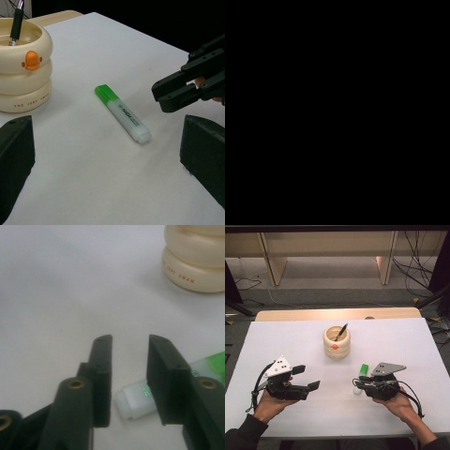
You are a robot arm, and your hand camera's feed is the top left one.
the green-capped highlighter seen at x=123, y=113 grip opening:
1.0 in
the dark pen seen at x=17, y=22 distance from viewpoint:
9.8 in
3D distance between the dark pen seen at x=17, y=22 and the green-capped highlighter seen at x=123, y=113:
7.2 in
